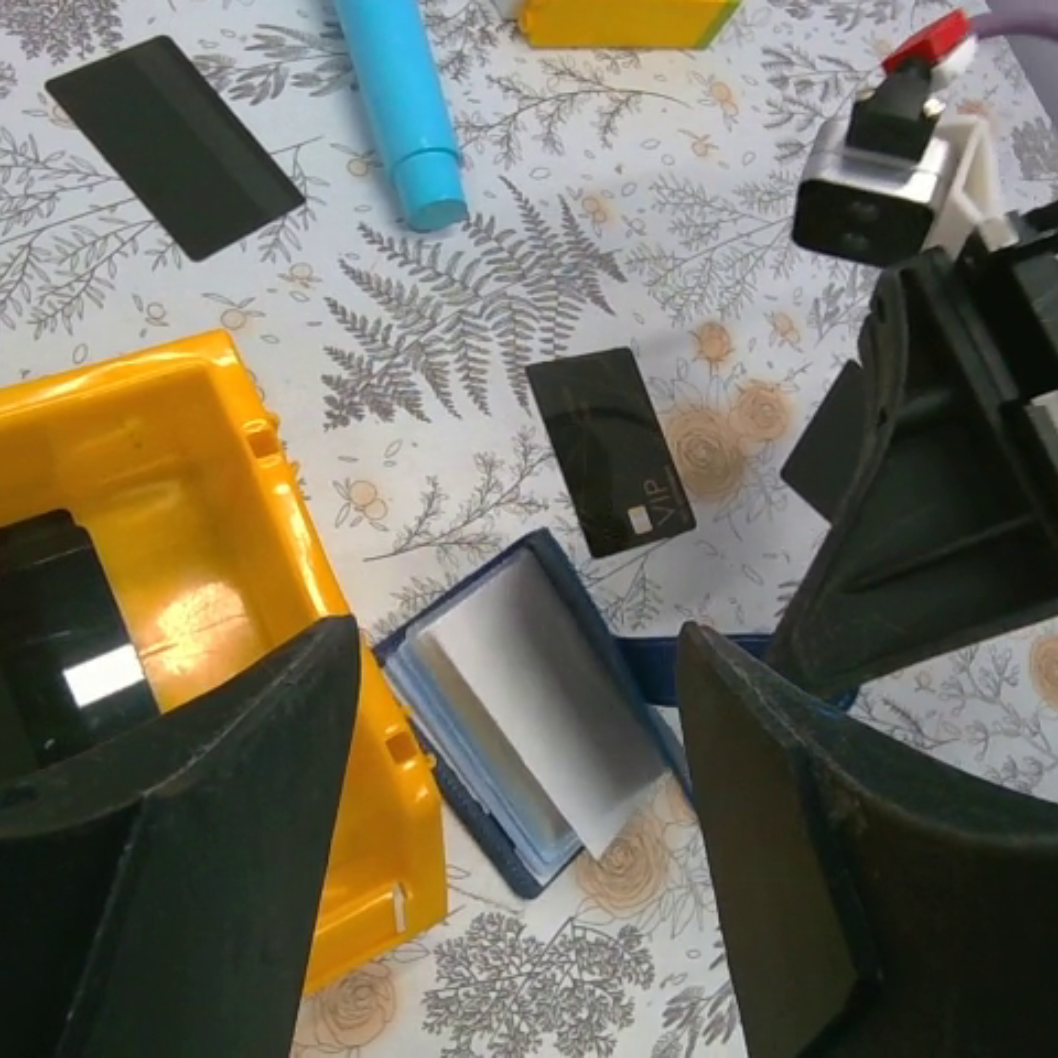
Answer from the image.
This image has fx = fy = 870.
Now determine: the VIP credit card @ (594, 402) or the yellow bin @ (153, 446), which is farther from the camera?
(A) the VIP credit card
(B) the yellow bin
(A)
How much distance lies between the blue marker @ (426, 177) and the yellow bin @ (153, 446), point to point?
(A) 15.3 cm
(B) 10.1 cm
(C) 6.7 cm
(A)
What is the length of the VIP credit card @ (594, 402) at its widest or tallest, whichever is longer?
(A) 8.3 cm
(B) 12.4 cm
(A)
